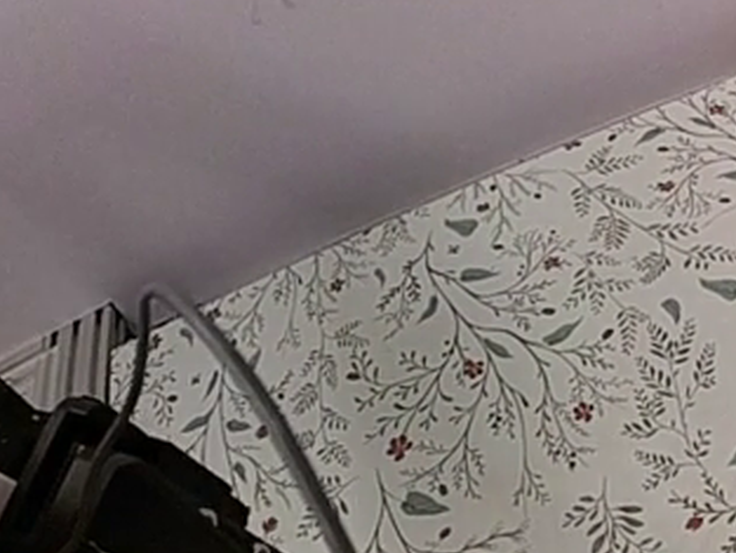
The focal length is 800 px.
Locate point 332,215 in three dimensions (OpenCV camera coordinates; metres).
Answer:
(-0.034, -0.058, 0.771)

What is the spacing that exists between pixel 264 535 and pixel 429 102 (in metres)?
0.397

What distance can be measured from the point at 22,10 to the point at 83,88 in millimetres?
86

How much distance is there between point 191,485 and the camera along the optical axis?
0.191m

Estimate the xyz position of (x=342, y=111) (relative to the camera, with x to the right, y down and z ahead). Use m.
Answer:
(-0.024, -0.145, 0.701)

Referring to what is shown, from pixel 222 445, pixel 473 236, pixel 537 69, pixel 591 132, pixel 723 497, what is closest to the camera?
pixel 723 497

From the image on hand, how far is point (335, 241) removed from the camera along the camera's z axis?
771 mm

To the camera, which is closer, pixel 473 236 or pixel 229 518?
pixel 229 518

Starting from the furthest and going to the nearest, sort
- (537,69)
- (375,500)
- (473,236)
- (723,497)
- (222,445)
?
1. (537,69)
2. (473,236)
3. (222,445)
4. (375,500)
5. (723,497)

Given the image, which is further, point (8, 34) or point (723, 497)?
point (8, 34)

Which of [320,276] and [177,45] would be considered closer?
[177,45]

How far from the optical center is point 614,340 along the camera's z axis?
1.712 feet

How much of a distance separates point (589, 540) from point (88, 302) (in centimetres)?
55.6

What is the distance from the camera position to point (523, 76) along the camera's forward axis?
0.703m

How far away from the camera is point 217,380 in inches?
25.63

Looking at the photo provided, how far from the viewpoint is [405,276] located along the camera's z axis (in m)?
0.646

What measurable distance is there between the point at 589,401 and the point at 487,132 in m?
0.323

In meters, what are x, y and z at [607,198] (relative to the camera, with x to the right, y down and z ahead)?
(0.190, -0.063, 0.617)

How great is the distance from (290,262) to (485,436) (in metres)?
0.339

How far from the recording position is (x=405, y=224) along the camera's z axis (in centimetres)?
69.0

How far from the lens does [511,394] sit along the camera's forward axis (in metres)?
0.527

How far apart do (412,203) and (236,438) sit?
11.50 inches

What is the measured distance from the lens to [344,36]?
654mm
